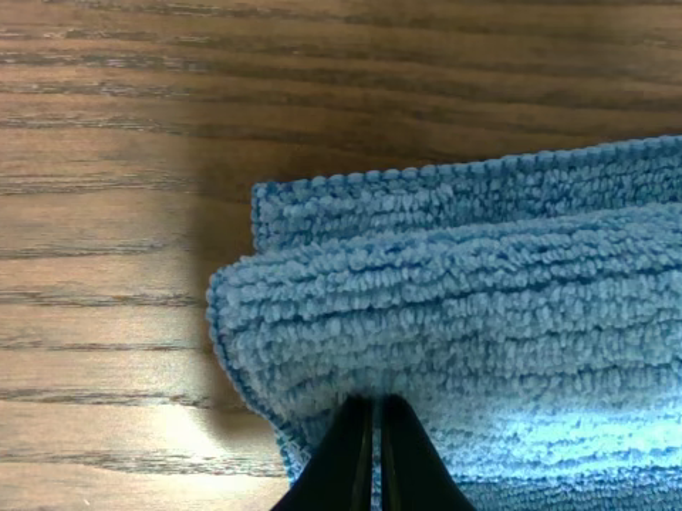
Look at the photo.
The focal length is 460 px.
Which is closer to where the photo was taken from, the spot at pixel (71, 446) or the spot at pixel (523, 330)? Answer in a sentence.
Between the spot at pixel (523, 330) and the spot at pixel (71, 446), the nearer to the camera turns out to be the spot at pixel (523, 330).
How far from the spot at pixel (523, 330) is the spot at pixel (71, 446)? (Unit: inches) Answer in a sentence.
The 3D distance between the spot at pixel (71, 446) and the spot at pixel (523, 330) comes to 3.7 inches.
Estimate the camera's range to the spot at pixel (81, 29). (Unit: inches) Answer in a sentence.
Seen from the camera, the spot at pixel (81, 29) lies at a depth of 3.1 inches.
i need the depth for the spot at pixel (654, 88)
(Unit: inches) Answer in a sentence.
The camera is separated from the spot at pixel (654, 88) by 3.2 inches.
What depth does the camera see the spot at pixel (475, 426) at? (Unit: inches) Answer in a sentence.
From the lens, the spot at pixel (475, 426) is about 3.3 inches away.
More than 5.6 inches between the camera and the spot at pixel (370, 34)?
No.
